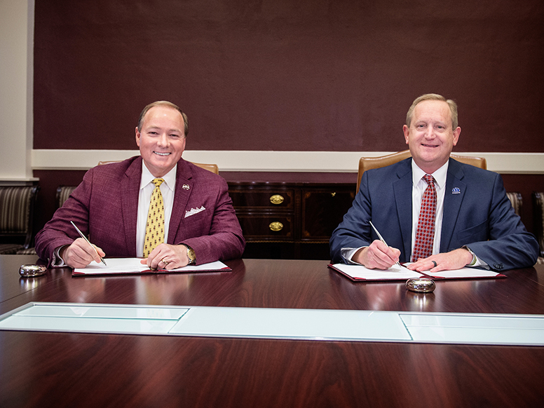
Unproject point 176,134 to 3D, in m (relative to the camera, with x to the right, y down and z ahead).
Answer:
(-0.47, -0.34, 2.06)

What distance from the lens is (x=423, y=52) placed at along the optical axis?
12.9 ft

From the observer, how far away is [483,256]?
1.49 meters

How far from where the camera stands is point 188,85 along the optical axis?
4088 millimetres

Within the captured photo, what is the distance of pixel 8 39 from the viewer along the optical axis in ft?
13.3

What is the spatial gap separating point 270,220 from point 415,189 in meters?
1.59

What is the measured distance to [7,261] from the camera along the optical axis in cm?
153

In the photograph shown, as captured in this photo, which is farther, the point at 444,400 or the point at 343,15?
the point at 343,15

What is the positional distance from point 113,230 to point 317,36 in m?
2.95

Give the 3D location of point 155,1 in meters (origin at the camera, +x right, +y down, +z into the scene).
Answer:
(-1.12, -1.95, 4.07)

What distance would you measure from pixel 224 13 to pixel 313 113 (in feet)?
4.19

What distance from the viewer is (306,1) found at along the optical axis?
13.1ft

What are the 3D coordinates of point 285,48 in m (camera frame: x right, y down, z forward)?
(0.13, -1.50, 4.02)

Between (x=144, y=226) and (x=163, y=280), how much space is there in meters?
0.78

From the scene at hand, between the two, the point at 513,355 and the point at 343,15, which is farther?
the point at 343,15

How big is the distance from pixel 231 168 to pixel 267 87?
0.86m

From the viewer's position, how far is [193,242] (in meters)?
1.54

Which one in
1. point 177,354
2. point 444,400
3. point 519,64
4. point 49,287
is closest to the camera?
point 444,400

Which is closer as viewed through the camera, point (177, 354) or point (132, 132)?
point (177, 354)

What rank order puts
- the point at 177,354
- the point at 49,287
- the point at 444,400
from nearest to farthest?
the point at 444,400 → the point at 177,354 → the point at 49,287

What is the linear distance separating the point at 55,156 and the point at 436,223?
3671 mm

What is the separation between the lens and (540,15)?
387 cm

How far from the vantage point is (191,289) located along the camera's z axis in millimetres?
1114
